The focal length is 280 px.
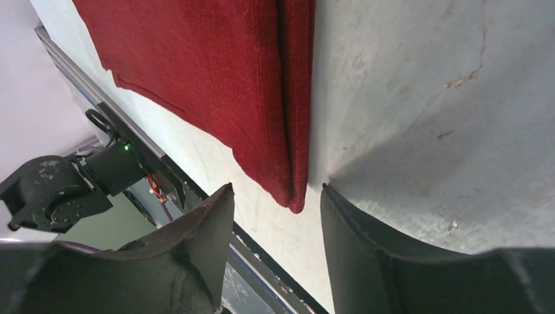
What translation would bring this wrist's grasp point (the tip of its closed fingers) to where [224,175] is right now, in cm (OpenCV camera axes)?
(-4.6, -0.1, 9.4)

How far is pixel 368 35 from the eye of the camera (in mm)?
89

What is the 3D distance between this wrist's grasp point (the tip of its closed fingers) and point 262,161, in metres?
0.02

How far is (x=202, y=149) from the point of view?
246mm

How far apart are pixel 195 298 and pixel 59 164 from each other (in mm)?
364

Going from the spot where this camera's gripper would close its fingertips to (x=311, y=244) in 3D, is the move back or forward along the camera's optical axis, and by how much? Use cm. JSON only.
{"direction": "forward", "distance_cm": 5.1}

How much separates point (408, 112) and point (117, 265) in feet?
0.30

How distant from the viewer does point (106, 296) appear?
0.04 meters

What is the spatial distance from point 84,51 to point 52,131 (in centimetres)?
38.8

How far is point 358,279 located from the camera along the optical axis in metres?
0.08

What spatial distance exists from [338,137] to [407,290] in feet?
0.26

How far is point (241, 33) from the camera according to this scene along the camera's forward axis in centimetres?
11.0

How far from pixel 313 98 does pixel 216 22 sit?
0.180 ft

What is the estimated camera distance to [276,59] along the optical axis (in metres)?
0.11

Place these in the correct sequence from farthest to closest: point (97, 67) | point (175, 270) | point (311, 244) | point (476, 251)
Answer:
point (97, 67) > point (311, 244) > point (476, 251) > point (175, 270)

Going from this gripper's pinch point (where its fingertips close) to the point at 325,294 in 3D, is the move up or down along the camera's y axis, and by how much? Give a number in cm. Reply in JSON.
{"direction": "down", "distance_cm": 9.8}

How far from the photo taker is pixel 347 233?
88 millimetres

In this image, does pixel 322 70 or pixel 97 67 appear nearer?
pixel 322 70

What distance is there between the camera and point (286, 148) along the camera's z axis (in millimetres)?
139

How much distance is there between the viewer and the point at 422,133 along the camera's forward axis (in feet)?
0.31

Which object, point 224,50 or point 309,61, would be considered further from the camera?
point 224,50

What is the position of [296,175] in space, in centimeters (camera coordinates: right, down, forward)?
(0.8, 0.9, 14.5)

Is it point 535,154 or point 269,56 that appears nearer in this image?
point 535,154

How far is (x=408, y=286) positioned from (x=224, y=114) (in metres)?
0.14

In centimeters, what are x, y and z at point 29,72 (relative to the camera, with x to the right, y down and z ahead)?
(-46.3, -15.6, 51.7)

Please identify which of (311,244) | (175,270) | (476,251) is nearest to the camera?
(175,270)

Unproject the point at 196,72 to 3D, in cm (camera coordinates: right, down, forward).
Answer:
(-4.9, -4.9, 16.4)
